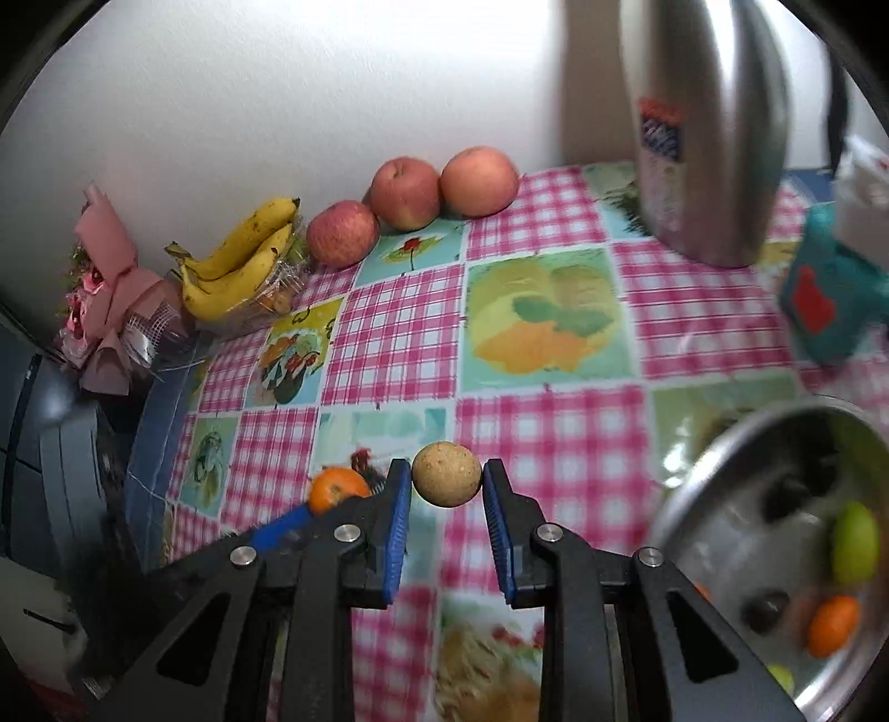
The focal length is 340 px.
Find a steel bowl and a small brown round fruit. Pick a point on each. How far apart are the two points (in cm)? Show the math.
Steel bowl: pixel (711, 527), depth ≈ 12.8 cm
Small brown round fruit: pixel (445, 472), depth ≈ 11.5 cm
Gap across the image ≈ 15.0 cm
Depth gap = 12.8 − 11.5 = 1.3 cm
Distance = √(gap across the image² + depth gap²) = √(15.0² + 1.3²) = 15.1 cm
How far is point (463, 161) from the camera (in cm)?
26.0
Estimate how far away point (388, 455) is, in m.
0.231
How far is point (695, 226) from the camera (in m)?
0.171
